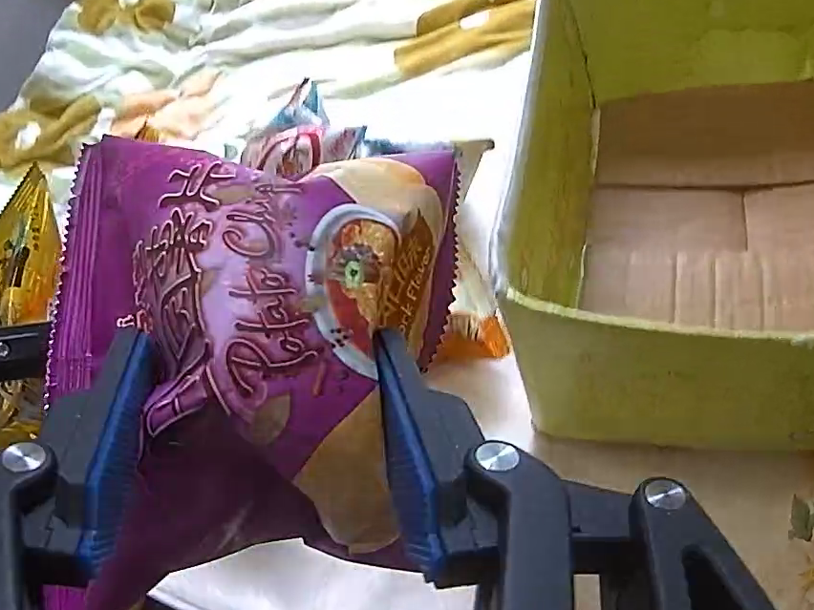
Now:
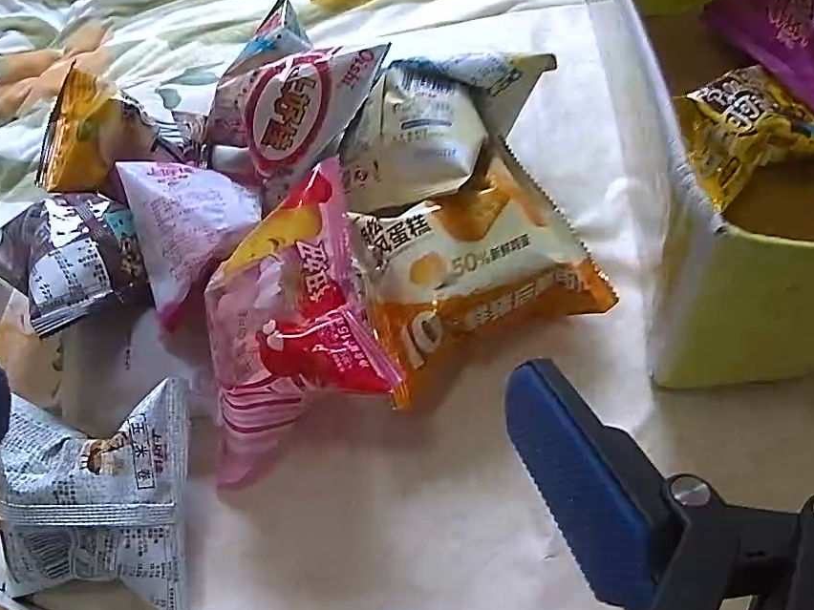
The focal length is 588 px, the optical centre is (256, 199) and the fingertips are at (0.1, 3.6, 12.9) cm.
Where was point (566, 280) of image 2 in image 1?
[461, 327]
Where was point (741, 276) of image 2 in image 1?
[536, 338]
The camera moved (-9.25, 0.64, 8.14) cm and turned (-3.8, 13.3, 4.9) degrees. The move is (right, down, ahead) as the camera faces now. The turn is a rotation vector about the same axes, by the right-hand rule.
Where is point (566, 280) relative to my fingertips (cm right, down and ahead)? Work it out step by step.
Match in image 1: (461, 327)
Lens distortion: too large to triangulate
Depth by eye ≈ 22.6 cm
Right of the camera ≈ 13.3 cm
Down from the camera ≈ 3.5 cm
From the fingertips = (right, down, depth) − fingertips = (13.3, 3.5, 22.6) − (0.1, 3.6, 12.9) = (13.2, -0.1, 9.7) cm
If I closed now, would that point be between the fingertips? no
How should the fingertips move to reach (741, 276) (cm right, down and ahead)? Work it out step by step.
Match in image 1: (536, 338)
Lens distortion: too large to triangulate
Depth by eye ≈ 13.1 cm
Right of the camera ≈ 14.7 cm
Down from the camera ≈ 2.3 cm
From the fingertips = (right, down, depth) − fingertips = (14.7, 2.3, 13.1) − (0.1, 3.6, 12.9) = (14.6, -1.3, 0.2) cm
If I closed now, would that point be between the fingertips? no
